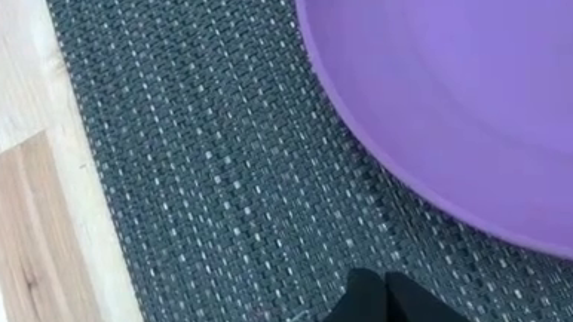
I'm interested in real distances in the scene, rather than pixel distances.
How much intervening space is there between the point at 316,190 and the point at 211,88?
2.34 inches

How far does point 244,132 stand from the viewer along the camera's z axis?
0.18m

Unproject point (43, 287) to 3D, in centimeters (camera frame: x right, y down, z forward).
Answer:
(-9.4, 5.0, 19.6)

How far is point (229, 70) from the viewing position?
0.632 ft

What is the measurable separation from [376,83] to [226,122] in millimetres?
61

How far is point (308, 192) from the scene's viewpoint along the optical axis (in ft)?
0.56

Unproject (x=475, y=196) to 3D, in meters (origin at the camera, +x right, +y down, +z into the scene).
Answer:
(0.054, 0.010, 0.133)

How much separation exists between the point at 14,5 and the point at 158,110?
9.4 centimetres

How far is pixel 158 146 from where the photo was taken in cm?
19.4

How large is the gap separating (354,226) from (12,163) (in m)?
0.15

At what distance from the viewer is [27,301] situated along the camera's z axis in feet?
0.64

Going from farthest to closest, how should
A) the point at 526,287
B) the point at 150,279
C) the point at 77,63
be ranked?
1. the point at 77,63
2. the point at 150,279
3. the point at 526,287

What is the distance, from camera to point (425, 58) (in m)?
0.16

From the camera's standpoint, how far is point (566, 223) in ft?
0.41

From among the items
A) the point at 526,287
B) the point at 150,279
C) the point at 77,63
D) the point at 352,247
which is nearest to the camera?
the point at 526,287

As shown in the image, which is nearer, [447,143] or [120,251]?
[447,143]

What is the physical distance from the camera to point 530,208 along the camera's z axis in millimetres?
129

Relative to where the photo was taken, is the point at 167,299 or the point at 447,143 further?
the point at 167,299

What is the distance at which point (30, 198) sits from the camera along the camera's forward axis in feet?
0.68

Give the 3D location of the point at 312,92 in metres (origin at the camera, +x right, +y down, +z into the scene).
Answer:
(0.010, -0.025, 0.179)

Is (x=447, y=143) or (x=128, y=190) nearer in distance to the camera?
(x=447, y=143)

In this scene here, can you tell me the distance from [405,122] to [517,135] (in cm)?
3.5

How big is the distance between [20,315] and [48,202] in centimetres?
4.5
